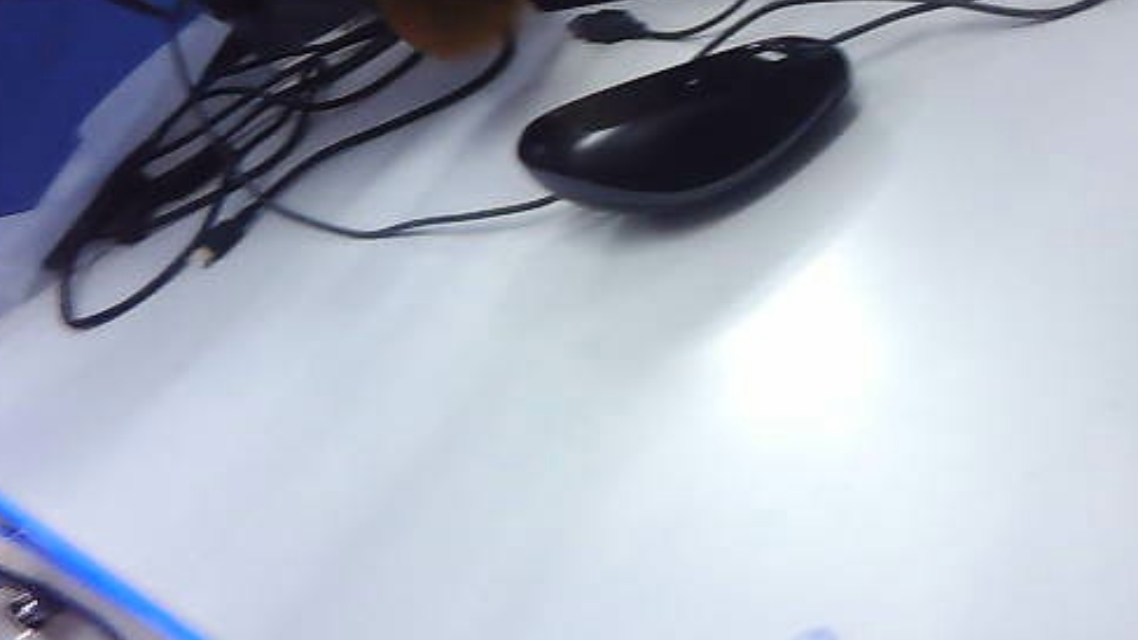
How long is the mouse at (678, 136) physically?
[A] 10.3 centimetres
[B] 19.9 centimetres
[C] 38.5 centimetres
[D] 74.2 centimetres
[A]
